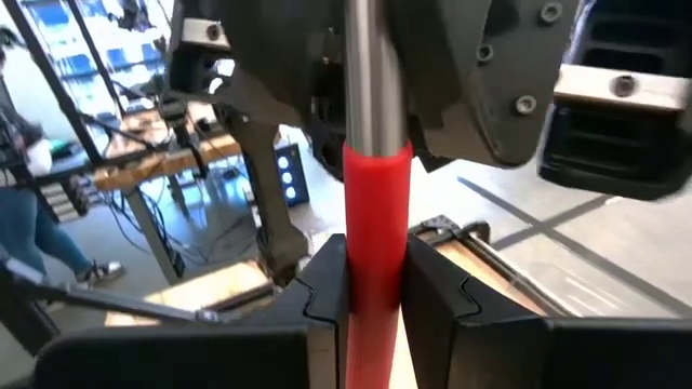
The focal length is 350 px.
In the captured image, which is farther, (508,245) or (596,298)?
(508,245)

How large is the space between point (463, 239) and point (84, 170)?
1531 millimetres

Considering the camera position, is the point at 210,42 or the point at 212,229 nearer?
the point at 210,42

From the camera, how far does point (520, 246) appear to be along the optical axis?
191.2 cm

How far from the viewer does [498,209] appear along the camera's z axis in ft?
7.32

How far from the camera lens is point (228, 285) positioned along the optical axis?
2.399 ft

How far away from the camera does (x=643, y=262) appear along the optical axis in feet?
5.56

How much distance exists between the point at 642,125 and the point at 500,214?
7.415 feet

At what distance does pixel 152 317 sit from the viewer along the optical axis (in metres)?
0.55

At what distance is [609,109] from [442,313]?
0.09 m

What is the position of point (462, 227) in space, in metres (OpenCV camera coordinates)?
(0.253, 0.075, 0.756)

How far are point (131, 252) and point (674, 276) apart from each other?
9.340 ft

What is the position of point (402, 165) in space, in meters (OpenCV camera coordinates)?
(0.013, -0.006, 0.079)

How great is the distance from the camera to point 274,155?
1.666 feet

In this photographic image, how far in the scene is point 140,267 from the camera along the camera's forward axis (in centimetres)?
195.7

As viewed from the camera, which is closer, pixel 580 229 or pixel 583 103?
pixel 583 103

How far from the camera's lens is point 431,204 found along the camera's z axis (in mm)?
2394

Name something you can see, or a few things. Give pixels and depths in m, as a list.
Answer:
- red handle (376, 205): 0.080 m
